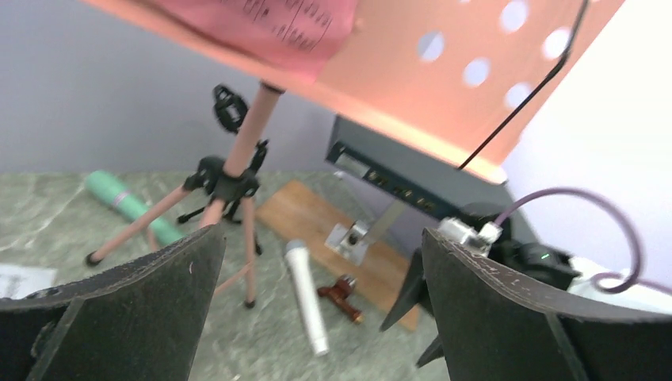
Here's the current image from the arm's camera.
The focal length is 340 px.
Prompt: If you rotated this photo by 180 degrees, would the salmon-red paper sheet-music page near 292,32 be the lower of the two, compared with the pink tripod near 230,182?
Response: yes

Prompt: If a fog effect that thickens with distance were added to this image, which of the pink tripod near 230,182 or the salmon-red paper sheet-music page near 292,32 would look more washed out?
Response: the pink tripod

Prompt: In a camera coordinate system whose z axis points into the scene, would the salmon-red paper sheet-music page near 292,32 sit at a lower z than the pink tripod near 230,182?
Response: yes

